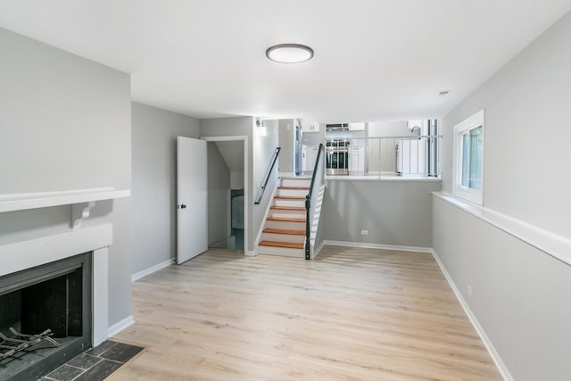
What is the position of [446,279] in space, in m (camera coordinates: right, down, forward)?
(2.14, 1.19, 4.28)

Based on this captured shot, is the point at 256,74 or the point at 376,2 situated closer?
the point at 376,2

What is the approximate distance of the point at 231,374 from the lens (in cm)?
230

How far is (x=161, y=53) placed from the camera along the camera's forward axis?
8.10 ft

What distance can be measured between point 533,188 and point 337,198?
414 cm

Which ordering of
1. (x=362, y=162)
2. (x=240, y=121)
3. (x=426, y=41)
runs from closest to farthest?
(x=426, y=41) < (x=240, y=121) < (x=362, y=162)

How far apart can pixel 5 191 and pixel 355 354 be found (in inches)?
107

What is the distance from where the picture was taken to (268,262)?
16.6ft

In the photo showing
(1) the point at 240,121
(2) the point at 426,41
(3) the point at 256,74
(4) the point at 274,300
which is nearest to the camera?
(2) the point at 426,41

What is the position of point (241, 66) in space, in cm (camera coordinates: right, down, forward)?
(-38, -107, 277)

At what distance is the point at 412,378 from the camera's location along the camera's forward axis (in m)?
2.23

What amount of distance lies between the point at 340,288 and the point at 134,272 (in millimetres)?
2700

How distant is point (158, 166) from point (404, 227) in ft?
14.2

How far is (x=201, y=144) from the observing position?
5414 mm

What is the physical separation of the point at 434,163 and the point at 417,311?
447 centimetres

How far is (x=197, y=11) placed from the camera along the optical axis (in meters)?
1.82

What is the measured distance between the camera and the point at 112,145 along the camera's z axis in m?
2.80

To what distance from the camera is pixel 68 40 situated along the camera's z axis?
222cm

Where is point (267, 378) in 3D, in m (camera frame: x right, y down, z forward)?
(-0.13, 1.32, 2.25)

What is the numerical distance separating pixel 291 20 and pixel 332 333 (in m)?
2.51

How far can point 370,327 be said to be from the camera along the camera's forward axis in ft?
9.77

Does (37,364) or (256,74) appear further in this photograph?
(256,74)

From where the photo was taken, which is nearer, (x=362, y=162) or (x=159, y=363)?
(x=159, y=363)
